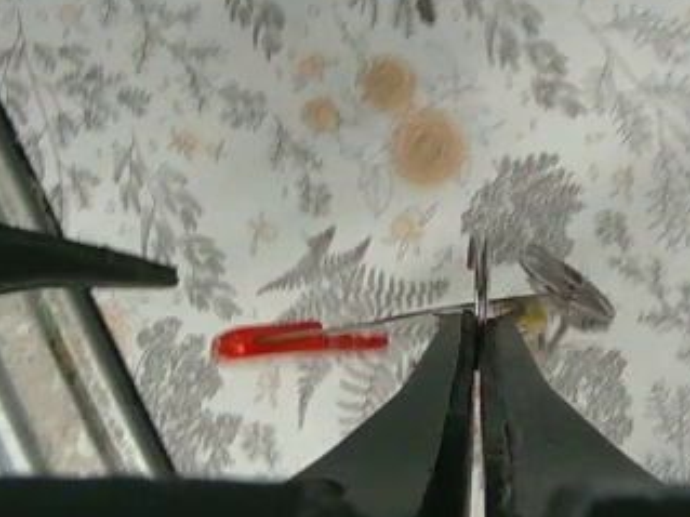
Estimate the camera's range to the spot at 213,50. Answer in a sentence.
Measured from the camera, the spot at 213,50 is 17.9 inches away.
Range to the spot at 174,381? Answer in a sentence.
The distance from the camera to the spot at 174,381 is 17.0 inches.
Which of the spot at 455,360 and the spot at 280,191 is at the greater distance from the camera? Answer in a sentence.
Of the spot at 455,360 and the spot at 280,191, the one sitting further away is the spot at 280,191.
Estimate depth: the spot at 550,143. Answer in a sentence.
From the lens, the spot at 550,143 is about 16.7 inches away.
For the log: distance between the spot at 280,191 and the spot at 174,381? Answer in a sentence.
From the spot at 280,191 to the spot at 174,381 it is 4.2 inches.
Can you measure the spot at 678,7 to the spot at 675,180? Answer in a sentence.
The distance separating the spot at 678,7 and the spot at 675,180 is roughly 3.8 inches.
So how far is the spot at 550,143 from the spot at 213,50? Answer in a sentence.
distance from the spot at 550,143 to the spot at 213,50 is roughly 7.2 inches
